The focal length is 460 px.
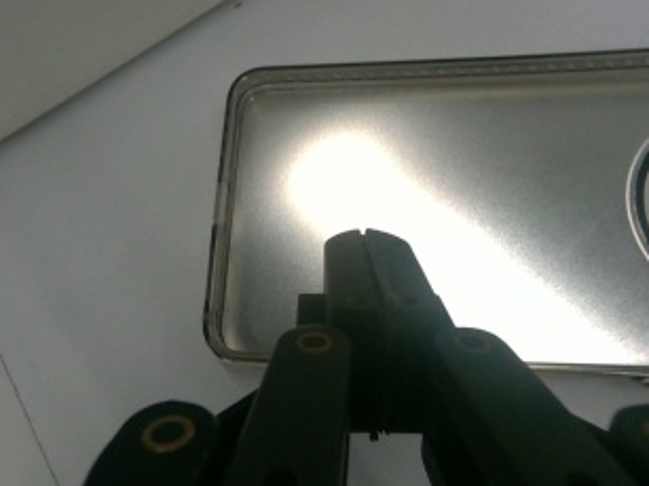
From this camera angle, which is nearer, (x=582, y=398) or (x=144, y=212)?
(x=582, y=398)

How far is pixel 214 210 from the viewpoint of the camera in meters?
0.120

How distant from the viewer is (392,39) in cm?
12.9

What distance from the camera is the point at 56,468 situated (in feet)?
0.348

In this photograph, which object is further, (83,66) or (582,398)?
(83,66)

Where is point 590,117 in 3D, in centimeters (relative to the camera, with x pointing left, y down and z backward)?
(-6.7, -3.2, -11.6)

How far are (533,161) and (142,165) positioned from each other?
0.338 ft

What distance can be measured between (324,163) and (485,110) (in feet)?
0.144

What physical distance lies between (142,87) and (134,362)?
0.256 ft

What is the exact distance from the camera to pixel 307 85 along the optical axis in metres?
0.128

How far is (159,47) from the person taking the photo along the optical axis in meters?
0.136

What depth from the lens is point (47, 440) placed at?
108 mm

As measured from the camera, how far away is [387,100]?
0.406 ft

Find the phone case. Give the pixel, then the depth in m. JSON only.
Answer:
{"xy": [508, 206], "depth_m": 0.112}

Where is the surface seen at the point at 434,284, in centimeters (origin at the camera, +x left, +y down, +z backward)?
(-2.6, 1.0, -10.9)

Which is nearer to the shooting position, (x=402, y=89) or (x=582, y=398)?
(x=582, y=398)

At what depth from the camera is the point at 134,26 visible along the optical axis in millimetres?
122

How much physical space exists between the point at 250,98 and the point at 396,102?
0.132ft
